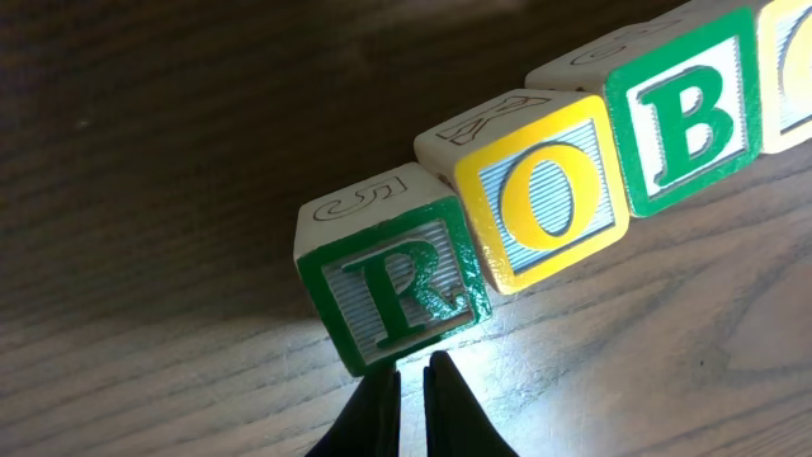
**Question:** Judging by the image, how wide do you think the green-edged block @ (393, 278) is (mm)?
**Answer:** 29 mm

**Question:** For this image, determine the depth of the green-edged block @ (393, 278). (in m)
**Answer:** 0.071 m

